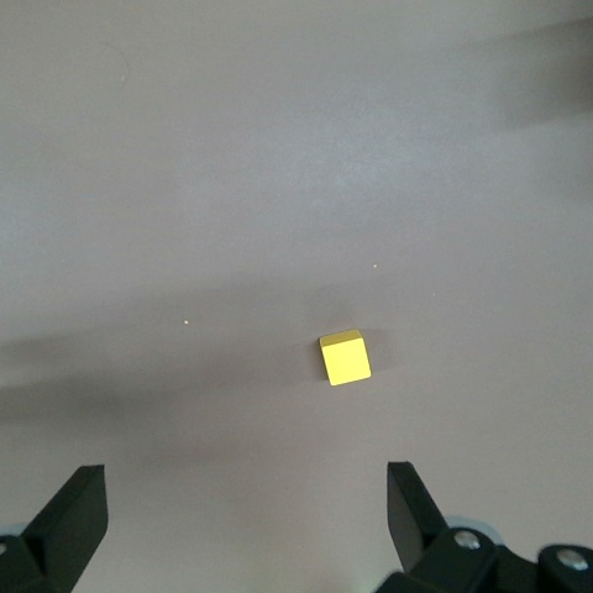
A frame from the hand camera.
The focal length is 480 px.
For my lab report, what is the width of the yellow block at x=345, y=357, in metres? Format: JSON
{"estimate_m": 0.049}

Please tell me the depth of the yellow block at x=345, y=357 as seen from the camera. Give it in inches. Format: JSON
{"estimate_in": 21.9}

